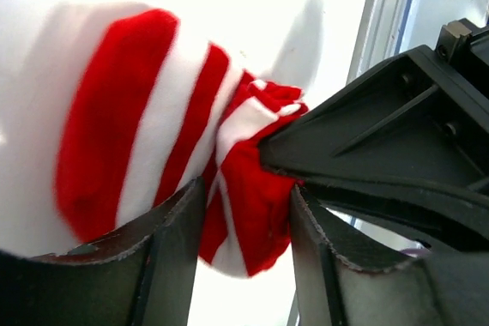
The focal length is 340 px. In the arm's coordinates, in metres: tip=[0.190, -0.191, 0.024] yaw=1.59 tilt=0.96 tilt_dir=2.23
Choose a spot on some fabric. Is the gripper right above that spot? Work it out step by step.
Fabric: pixel (123, 155)
Going straight down, the gripper lands at: (245, 187)
Gap right in the picture ≈ -0.048 m
Gap up in the picture ≈ 0.027 m
Picture right, in the arm's axes = (cos(yaw), sin(yaw)) = (cos(1.59), sin(1.59)) = (-0.019, 1.000)
Picture up, in the arm's axes = (-sin(yaw), cos(yaw)) = (-1.000, -0.019)
Move = gap right × picture right + gap up × picture up = -0.048 × (-0.019, 1.000) + 0.027 × (-1.000, -0.019) = (-0.026, -0.049) m
Target = tip + move = (0.190, -0.191) + (-0.026, -0.049) = (0.164, -0.240) m
Distance to move = √((-0.026)² + (-0.049)²) = 0.055 m
Lined up (within 0.02 m)? 0.055 ≥ 0.02, so no
